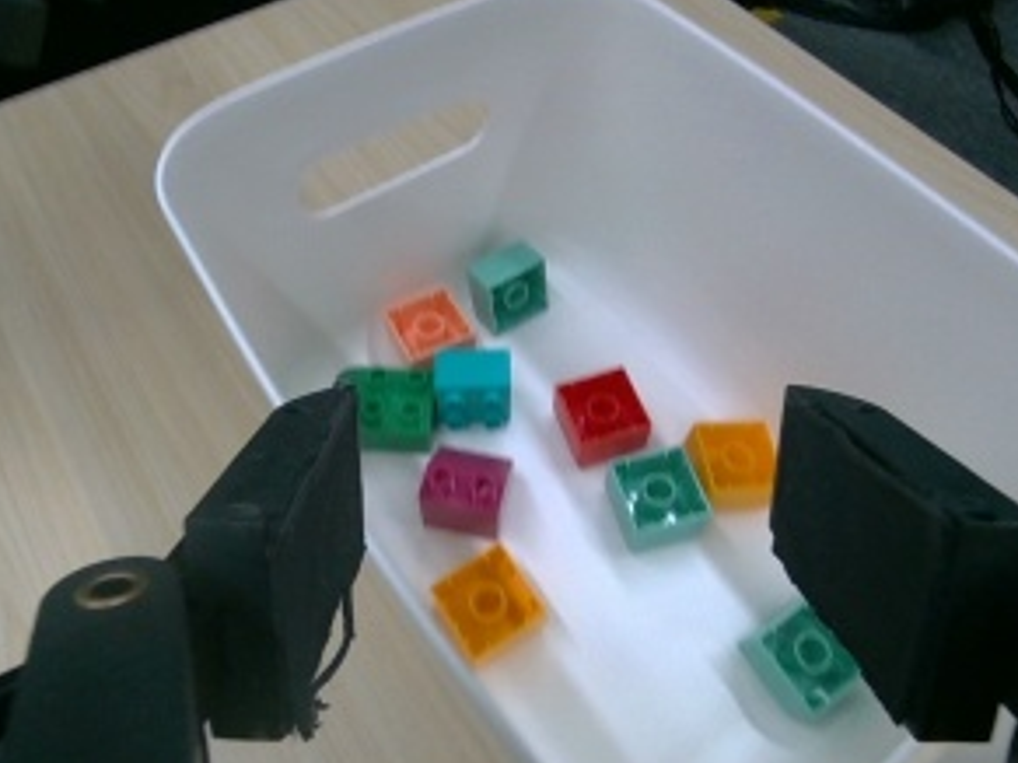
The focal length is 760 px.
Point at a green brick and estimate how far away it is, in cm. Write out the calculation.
Location: (393, 390)
Edges: (386, 369), (386, 449)
Apparent size = 449 − 369 = 80 px
Actual size ≈ 3.4 cm
Depth = focal length × actual size ÷ apparent size = 760 × 3.4 ÷ 80 = 32.3 cm
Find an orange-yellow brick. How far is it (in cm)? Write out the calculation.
Location: (491, 607)
Edges: (465, 568), (510, 639)
Apparent size = √((510 − 465)² + (639 − 568)²) = 84 px
Actual size ≈ 3.0 cm
Depth = focal length × actual size ÷ apparent size = 760 × 3.0 ÷ 84 = 27.1 cm
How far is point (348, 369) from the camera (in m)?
0.34
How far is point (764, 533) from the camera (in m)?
0.31
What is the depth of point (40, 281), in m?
0.38
